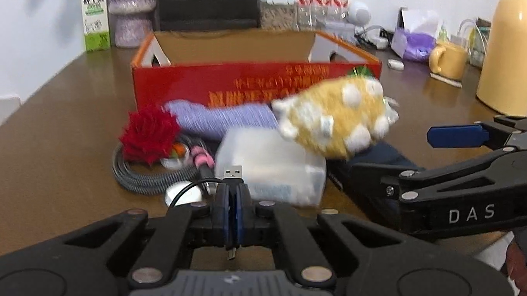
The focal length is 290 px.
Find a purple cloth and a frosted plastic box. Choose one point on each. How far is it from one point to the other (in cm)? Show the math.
Purple cloth: at (197, 120), depth: about 28.4 cm
Frosted plastic box: at (279, 170), depth: about 21.3 cm
Difference in the image plane: about 7.9 cm
Depth difference = 28.4 - 21.3 = 7.1 cm
Total distance = sqrt(difference in the image plane^2 + depth difference^2) = sqrt(7.9^2 + 7.1^2) = 10.6 cm
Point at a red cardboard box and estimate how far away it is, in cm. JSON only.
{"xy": [234, 67], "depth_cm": 33.1}
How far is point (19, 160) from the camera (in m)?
0.267
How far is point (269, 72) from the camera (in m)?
0.339
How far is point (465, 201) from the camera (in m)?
0.083
